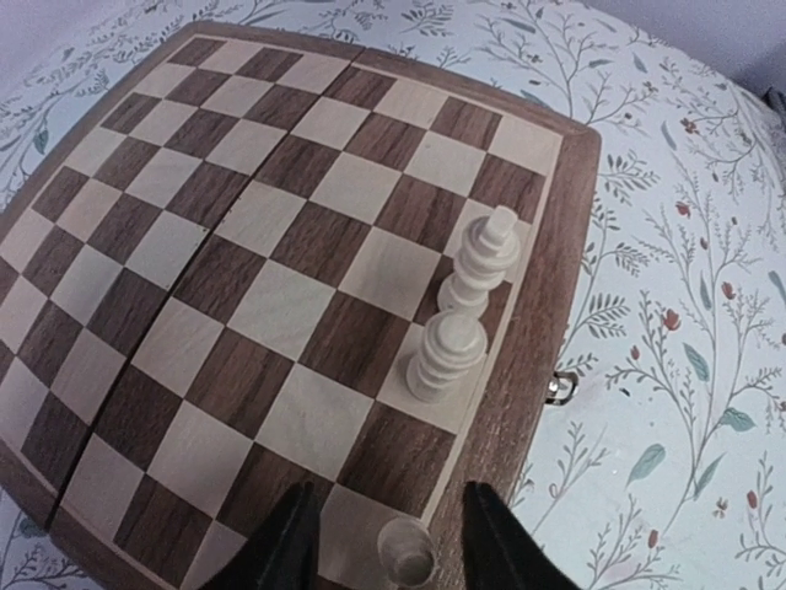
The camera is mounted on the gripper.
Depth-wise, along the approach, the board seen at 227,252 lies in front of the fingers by eighty-four millimetres.
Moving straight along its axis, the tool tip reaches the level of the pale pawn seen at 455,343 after eighteen millimetres.
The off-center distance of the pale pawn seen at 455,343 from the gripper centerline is fifteen millimetres to the right.
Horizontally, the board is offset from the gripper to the left.
